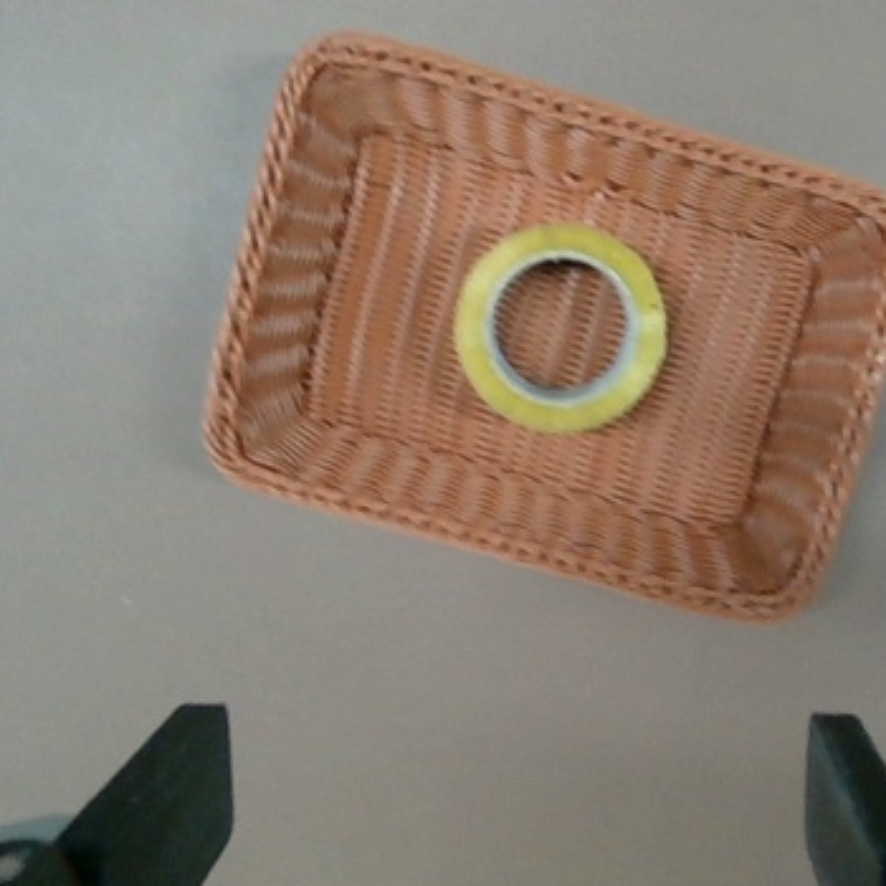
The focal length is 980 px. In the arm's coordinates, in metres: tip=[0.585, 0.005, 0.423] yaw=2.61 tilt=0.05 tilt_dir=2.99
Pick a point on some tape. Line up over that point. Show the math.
Tape: pixel (563, 327)
Spot straight below the gripper: (537, 450)
Gap right in the picture ≈ 0.017 m
Gap up in the picture ≈ 0.073 m
Picture right, in the arm's axes = (cos(yaw), sin(yaw)) = (cos(2.61), sin(2.61)) = (-0.862, 0.507)
Picture up, in the arm's axes = (-sin(yaw), cos(yaw)) = (-0.507, -0.862)
Move = gap right × picture right + gap up × picture up = 0.017 × (-0.862, 0.507) + 0.073 × (-0.507, -0.862) = (-0.052, -0.054) m
New position = tip + move = (0.585, 0.005) + (-0.052, -0.054) = (0.533, -0.049) m
Length of the move = √((-0.052)² + (-0.054)²) = 0.075 m
Lined up to begin with (within 0.02 m)? 0.075 ≥ 0.02, so no
